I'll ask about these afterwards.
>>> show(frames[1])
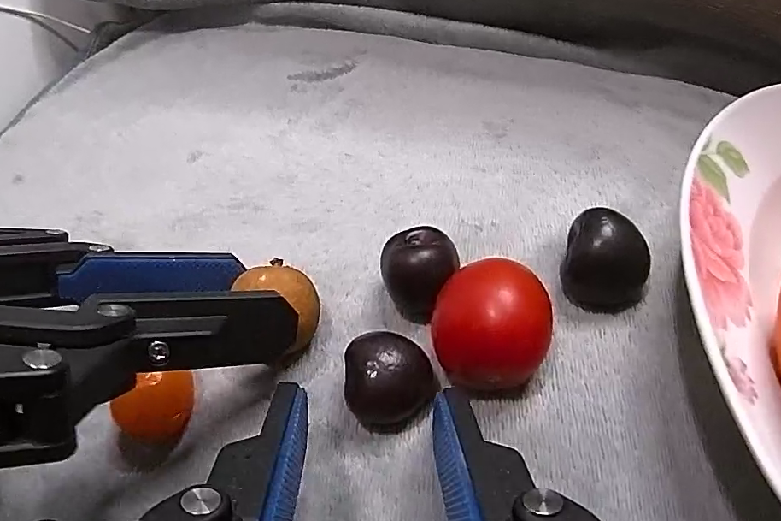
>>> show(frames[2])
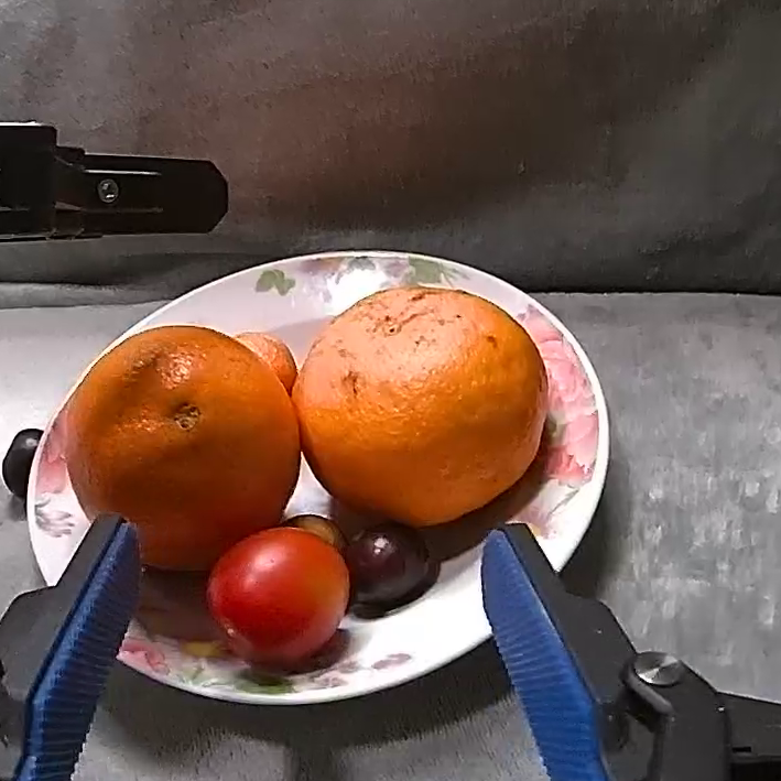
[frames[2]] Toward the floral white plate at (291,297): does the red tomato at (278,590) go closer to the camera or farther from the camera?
farther

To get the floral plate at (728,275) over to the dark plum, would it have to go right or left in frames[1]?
left

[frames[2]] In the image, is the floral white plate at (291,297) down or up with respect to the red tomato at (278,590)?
up

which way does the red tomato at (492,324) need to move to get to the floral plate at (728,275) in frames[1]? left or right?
right

